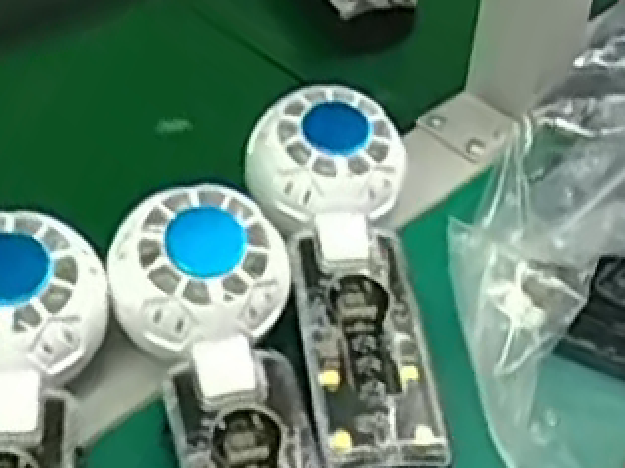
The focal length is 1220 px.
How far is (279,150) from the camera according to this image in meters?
0.474

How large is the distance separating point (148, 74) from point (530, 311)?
268mm

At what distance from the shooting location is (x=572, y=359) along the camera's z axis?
468 millimetres

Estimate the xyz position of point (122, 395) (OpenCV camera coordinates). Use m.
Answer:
(-0.070, 0.059, 0.457)

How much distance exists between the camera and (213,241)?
0.429 meters

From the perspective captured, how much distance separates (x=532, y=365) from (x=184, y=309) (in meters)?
0.135

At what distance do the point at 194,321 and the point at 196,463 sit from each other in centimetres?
5.0

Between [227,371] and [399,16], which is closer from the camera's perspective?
[227,371]

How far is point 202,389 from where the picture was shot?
0.413 m

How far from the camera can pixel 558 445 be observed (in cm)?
43.3

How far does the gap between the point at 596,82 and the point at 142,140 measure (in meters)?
0.247

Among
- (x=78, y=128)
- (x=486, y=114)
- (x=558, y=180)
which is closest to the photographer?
(x=558, y=180)

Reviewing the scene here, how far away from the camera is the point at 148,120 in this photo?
658mm

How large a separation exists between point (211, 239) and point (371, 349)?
0.068m

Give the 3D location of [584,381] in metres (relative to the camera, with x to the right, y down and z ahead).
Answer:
(0.103, 0.056, 0.461)

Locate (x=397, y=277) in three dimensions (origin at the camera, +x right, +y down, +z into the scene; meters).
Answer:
(0.031, 0.016, 0.451)

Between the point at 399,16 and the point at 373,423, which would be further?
the point at 399,16

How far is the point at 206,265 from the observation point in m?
0.424

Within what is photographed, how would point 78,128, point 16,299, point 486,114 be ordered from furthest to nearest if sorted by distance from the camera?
point 78,128 > point 486,114 > point 16,299

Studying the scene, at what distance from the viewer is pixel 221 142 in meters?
0.627

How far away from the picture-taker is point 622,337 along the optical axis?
0.476 metres

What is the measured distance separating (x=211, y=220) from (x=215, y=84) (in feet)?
0.691

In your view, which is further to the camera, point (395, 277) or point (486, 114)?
point (486, 114)
